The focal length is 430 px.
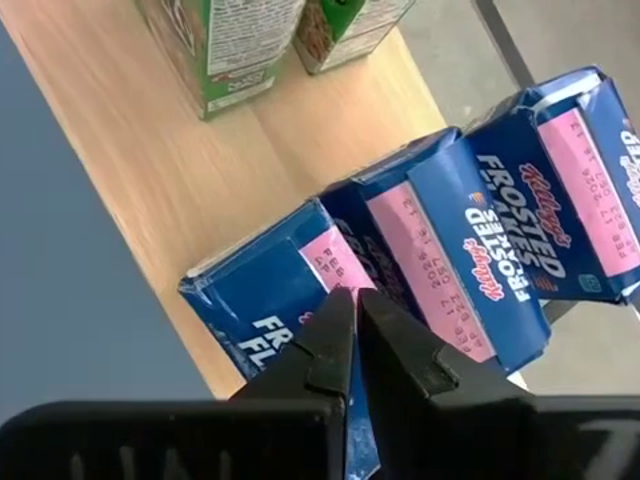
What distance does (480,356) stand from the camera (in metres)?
0.122

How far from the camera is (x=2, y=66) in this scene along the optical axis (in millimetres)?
336

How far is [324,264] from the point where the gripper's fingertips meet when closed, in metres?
0.017

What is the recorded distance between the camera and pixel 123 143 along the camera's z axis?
0.711 feet

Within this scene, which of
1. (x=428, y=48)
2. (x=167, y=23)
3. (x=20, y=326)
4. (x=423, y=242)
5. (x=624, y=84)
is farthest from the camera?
(x=624, y=84)

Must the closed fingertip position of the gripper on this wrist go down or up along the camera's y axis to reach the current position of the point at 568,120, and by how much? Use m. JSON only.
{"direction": "up", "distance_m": 0.056}

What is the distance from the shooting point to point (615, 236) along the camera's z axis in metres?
0.137

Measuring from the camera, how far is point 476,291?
0.397ft

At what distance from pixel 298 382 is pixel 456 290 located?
71 mm

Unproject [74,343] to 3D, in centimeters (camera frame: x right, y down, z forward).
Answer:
(-18.8, 7.9, 33.3)

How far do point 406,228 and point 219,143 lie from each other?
0.143 meters

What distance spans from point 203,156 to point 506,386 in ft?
0.649

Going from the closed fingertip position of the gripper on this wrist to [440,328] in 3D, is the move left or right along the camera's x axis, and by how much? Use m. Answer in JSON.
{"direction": "right", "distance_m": 0.022}

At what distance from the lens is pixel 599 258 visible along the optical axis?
139mm

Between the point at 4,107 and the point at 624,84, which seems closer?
the point at 4,107

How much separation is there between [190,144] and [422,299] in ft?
0.510

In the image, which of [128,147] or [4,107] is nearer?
[128,147]

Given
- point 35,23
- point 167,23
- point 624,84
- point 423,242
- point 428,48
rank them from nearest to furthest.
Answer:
1. point 423,242
2. point 167,23
3. point 35,23
4. point 428,48
5. point 624,84

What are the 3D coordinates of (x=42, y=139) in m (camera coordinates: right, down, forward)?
(-0.216, -0.078, 0.339)

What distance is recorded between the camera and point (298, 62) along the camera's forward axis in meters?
0.247

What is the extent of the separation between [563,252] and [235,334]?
11.6 centimetres

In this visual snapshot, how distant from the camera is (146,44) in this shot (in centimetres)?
22.4

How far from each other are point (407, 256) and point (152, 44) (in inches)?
7.28

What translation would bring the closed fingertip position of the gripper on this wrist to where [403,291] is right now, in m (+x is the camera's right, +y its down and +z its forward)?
(0.013, -0.004, 0.018)

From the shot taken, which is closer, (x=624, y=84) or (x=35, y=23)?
(x=35, y=23)

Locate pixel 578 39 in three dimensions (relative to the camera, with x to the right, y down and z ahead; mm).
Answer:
(983, -764, 1645)

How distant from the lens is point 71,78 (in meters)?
0.213
